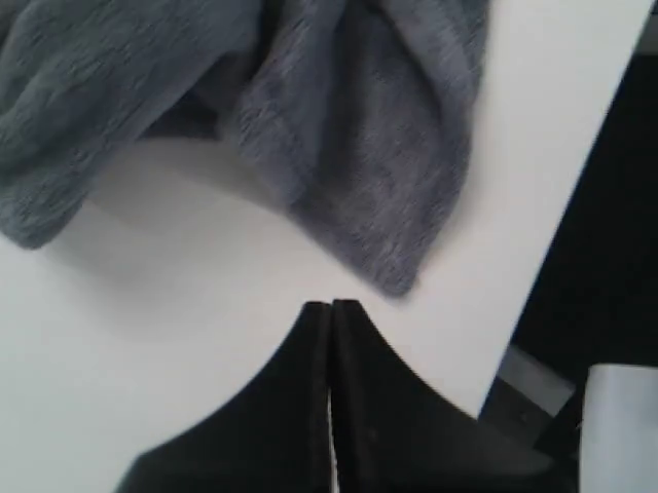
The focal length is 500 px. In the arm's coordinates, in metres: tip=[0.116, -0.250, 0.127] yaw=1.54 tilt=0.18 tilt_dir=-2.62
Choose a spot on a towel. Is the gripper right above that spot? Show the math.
Towel: pixel (339, 123)
Spot straight below the gripper: (356, 232)
Gap right in the image ≈ -0.009 m
Gap up in the image ≈ 0.054 m
Image right, in the arm's axes = (cos(yaw), sin(yaw)) = (cos(1.54), sin(1.54)) = (0.031, 1.000)
Image up, in the arm's axes = (-sin(yaw), cos(yaw)) = (-1.000, 0.031)
Move = gap right × image right + gap up × image up = -0.009 × (0.031, 1.000) + 0.054 × (-1.000, 0.031) = (-0.054, -0.007) m
Goal = tip + move = (0.116, -0.250) + (-0.054, -0.007) = (0.062, -0.257) m
Length of the move = √((-0.054)² + (-0.007)²) = 0.054 m
Lined up (within 0.02 m)? 0.054 ≥ 0.02, so no
